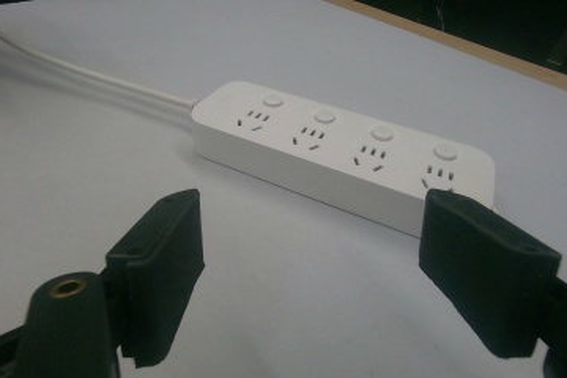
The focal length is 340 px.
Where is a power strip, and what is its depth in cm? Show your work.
Pixel: (366, 164)
Edges: (193, 119), (491, 205)
Size in pixels = sqrt((491 - 193)**2 + (205 - 119)**2) = 310 px
Physical size ~ 18.9 cm
Distance = focal length * physical size / size in pixels = 340 * 18.9 / 310 = 20.7 cm
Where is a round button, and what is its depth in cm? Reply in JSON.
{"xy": [444, 151], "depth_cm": 21.7}
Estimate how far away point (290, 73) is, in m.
0.356
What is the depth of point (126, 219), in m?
0.210
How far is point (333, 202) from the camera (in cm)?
22.0
